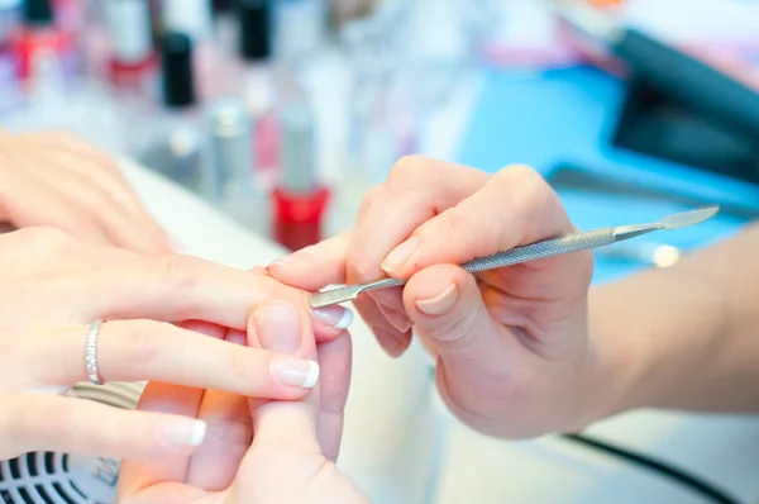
[request] Between the stainless steel manicure tool at (536,251) and the red nail polish bottle at (299,184), how much farther out is the latter? Report lengths in millimetres.
[reply] 185 mm
[request] Is the camera more than 1000 mm away from the bottle cap at (299,150)? (Y/N)
[reply] N
[request] Compute the depth of pixel (500,351) in camera coordinates. Report lengths in millimetres.
[reply] 456 mm
[request] How far is the red nail polish bottle at (299,184) away from the black bottle cap at (177,70)? Report lengths in millimetres.
[reply] 94 mm
[request] What distance is the black bottle cap at (177,70) from the camera at? Report lengths in millimetres.
[reply] 652 mm
[request] Check the photo: how much farther is pixel (712,118) than pixel (399,245)? Report lengths in millimetres.
[reply] 230 mm
[request] Between pixel (712,118) and the stainless steel manicure tool at (536,251), what's the distance? Report lengths in millimetres.
[reply] 272 mm
[request] Of the nail polish bottle at (177,122) and pixel (340,374), which lies nearer to the camera?
[reply] pixel (340,374)
